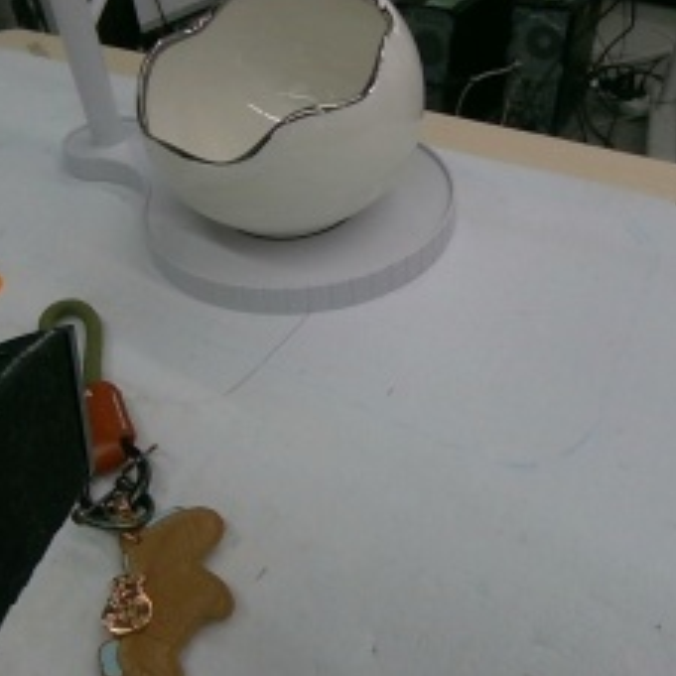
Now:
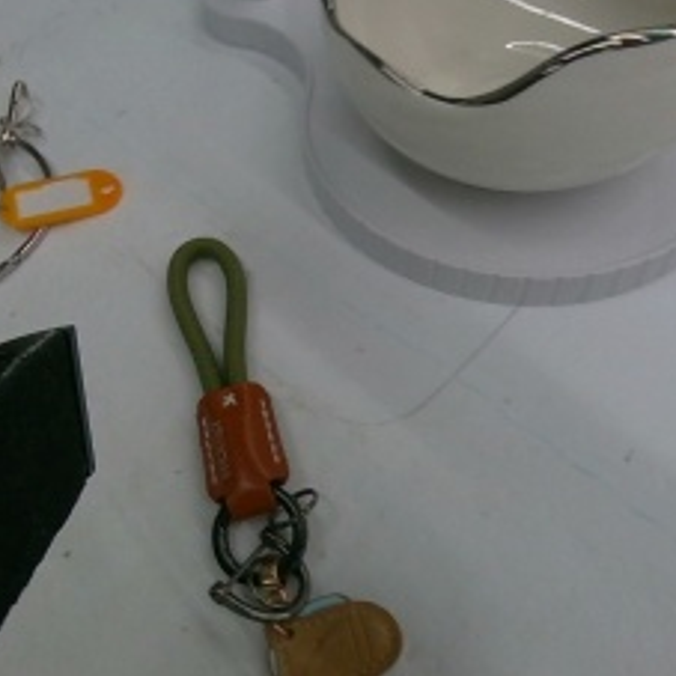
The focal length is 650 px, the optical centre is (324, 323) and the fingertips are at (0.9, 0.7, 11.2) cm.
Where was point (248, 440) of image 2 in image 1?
[103, 418]
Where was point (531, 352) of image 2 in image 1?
[319, 340]
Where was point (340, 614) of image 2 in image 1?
[177, 519]
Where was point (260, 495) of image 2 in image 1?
[113, 456]
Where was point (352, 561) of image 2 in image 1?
[188, 490]
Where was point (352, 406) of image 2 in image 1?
[186, 393]
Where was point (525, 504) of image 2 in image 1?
[316, 432]
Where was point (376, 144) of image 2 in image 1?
[195, 219]
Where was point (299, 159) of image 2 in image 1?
[141, 244]
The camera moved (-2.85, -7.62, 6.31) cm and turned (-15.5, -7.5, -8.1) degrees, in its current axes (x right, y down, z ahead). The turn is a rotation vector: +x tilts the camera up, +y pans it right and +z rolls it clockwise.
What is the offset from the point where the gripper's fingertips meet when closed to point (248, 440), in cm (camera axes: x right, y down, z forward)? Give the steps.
In image 1: (103, 418)
Lens distortion: small
Corrected for the turn = (103, 418) rotated by (15.5, 7.5, 8.1) degrees = (196, 216)
Parallax in y = 216 - 440 = -224 px
Pixels from centre = 216 - 323 = -107 px
Depth = (focal length * move down - pixels from centre * move ahead) / parallax = (650 * (-7.62) - (-107) * 6.31) / (-224) = (-4953 - (-675.17)) / (-224) = -4277.83 / (-224) = 19.1 cm
Right of the camera = (x - centre x) * depth / focal length = (248 - 324) * 19.1 / 650 = -2.2 cm
Down from the camera = (y - centre y) * depth / focal length = (440 - 323) * 19.1 / 650 = 3.4 cm
From the fingertips = (right, down, depth) - fingertips = (-2.2, 3.4, 19.1) - (0.9, 0.7, 11.2) = (-3.1, 2.7, 7.9) cm
Would the fingertips close on that exact spot? no
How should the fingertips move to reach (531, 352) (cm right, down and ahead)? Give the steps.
In image 1: (319, 340)
Lens distortion: small
Corrected for the turn = (319, 340) rotated by (15.5, 7.5, 8.1) degrees = (416, 166)
Parallax in y = 166 - 352 = -186 px
Pixels from centre = 166 - 323 = -157 px
Depth = (focal length * move down - pixels from centre * move ahead) / parallax = (650 * (-7.62) - (-157) * 6.31) / (-186) = (-4953 - (-990.67)) / (-186) = -3962.33 / (-186) = 21.3 cm
Right of the camera = (x - centre x) * depth / focal length = (531 - 324) * 21.3 / 650 = 6.8 cm
Down from the camera = (y - centre y) * depth / focal length = (352 - 323) * 21.3 / 650 = 1.0 cm
From the fingertips = (right, down, depth) - fingertips = (6.8, 1.0, 21.3) - (0.9, 0.7, 11.2) = (5.9, 0.3, 10.1) cm
Would the fingertips close on that exact spot? no
